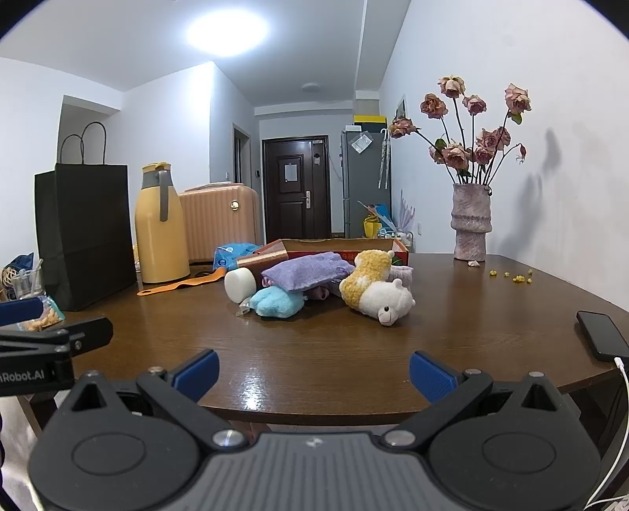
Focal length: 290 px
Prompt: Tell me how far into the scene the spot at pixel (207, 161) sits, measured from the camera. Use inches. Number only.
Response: 109.2

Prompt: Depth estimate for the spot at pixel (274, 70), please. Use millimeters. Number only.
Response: 2942

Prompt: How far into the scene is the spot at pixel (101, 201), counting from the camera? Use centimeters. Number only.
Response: 53.9

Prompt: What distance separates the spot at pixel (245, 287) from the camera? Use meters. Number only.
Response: 0.495

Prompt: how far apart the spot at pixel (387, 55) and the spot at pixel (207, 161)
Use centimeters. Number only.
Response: 223.4

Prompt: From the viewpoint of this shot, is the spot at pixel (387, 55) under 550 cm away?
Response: yes

